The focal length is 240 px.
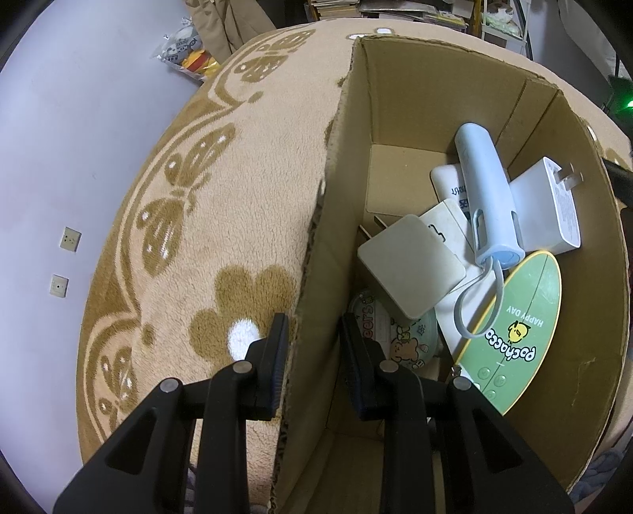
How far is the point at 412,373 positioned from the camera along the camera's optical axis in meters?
0.071

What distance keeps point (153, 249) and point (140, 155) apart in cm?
94.6

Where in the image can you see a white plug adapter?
(550, 202)

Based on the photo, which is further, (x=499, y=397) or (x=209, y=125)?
(x=209, y=125)

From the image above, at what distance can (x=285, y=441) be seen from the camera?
0.060 meters

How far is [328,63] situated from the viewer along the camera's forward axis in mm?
243

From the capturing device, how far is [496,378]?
0.103 metres

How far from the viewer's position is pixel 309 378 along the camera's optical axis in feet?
0.265

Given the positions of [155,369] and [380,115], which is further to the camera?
[155,369]

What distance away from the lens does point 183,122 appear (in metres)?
0.302

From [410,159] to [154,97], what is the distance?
1.150 meters

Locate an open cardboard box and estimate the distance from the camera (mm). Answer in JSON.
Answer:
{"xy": [435, 99], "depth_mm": 127}

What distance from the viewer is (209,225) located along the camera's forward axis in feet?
0.703

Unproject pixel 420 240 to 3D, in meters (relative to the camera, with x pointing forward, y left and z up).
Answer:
(0.127, -0.060, 0.010)

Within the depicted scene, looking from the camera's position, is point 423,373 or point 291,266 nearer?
point 423,373

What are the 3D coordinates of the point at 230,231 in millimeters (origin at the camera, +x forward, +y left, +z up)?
(206, 72, 24)

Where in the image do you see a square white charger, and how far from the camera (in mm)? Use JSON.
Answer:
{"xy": [412, 265], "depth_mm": 122}

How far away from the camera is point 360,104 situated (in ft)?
0.363

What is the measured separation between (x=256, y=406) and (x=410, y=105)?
0.194 m

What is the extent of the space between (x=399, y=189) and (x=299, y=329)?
152 millimetres
